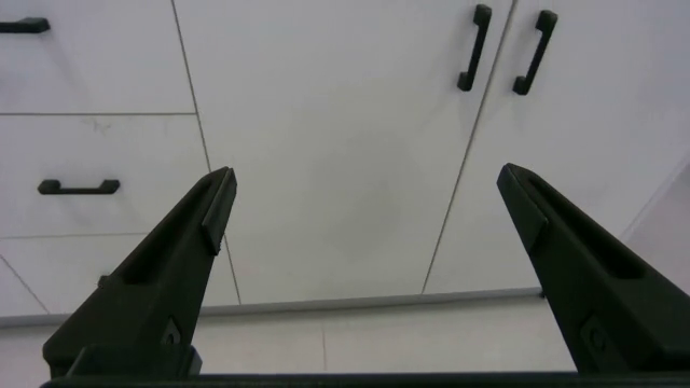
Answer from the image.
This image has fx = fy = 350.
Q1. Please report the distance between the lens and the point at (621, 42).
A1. 470 mm

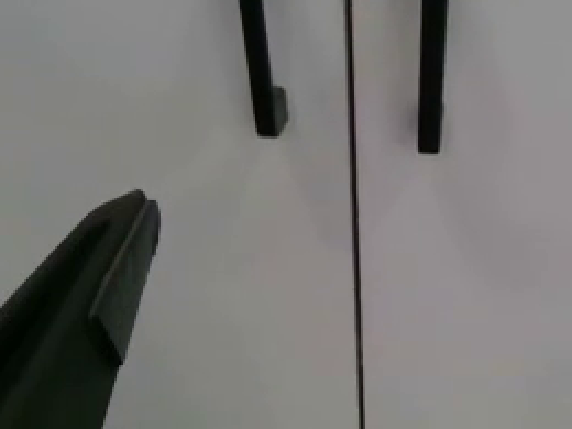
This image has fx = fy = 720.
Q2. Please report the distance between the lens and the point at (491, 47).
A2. 325 mm

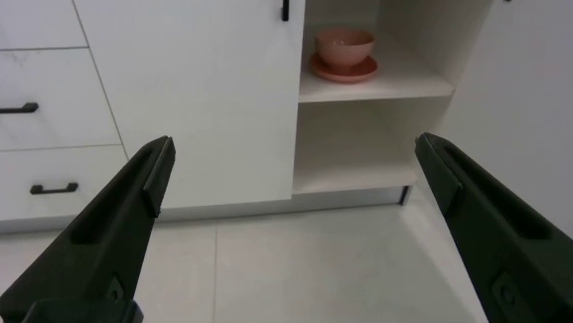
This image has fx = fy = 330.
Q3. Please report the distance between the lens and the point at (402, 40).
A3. 945 mm

